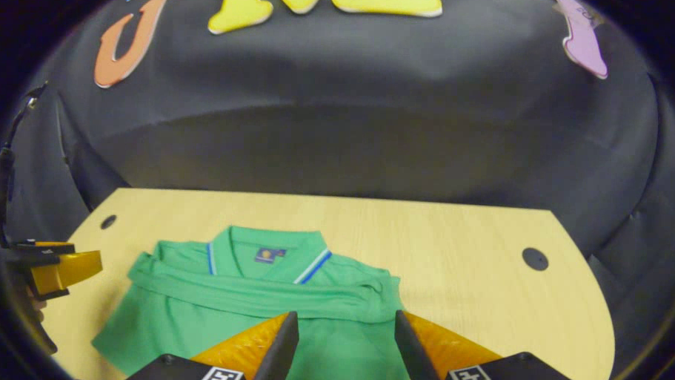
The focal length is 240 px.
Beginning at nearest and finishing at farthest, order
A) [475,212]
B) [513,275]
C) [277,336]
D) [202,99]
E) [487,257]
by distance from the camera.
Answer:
1. [277,336]
2. [513,275]
3. [487,257]
4. [202,99]
5. [475,212]

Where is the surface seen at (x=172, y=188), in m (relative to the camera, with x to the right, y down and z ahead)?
(-0.390, -0.015, 0.465)

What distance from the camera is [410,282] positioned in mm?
264

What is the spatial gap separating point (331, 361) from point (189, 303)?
0.622 ft

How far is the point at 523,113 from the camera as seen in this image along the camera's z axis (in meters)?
0.279

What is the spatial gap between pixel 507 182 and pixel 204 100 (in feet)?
1.860

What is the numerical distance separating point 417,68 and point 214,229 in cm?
41.9

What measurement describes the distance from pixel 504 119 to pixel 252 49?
1.336 feet

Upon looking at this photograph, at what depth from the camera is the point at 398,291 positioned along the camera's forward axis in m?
0.252

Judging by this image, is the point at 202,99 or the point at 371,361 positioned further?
the point at 202,99

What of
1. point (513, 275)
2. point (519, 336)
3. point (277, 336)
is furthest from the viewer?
point (513, 275)

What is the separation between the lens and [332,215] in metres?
0.393

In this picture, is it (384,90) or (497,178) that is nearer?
(384,90)

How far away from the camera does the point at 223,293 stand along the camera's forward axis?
24.1cm

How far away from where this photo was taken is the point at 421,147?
35.7 centimetres

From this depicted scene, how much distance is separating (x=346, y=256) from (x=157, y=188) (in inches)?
19.96

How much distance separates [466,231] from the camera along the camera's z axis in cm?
34.5

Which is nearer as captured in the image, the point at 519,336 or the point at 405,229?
the point at 519,336

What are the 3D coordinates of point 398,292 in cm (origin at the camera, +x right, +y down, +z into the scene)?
(7.2, 13.5, 25.0)

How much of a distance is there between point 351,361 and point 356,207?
0.286 meters

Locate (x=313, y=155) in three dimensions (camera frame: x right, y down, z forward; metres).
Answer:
(-0.040, -0.065, 0.390)

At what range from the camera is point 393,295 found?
24.6 centimetres

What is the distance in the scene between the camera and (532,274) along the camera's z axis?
246mm
